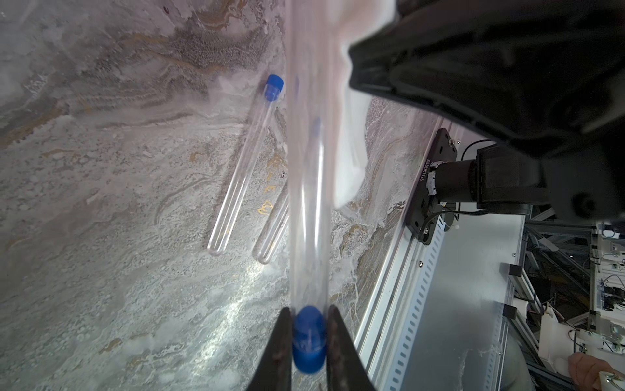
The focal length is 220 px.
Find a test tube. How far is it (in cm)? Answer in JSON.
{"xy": [263, 108], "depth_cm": 21.3}
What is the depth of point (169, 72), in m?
0.170
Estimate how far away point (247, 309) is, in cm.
20.0
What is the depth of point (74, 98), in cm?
14.0
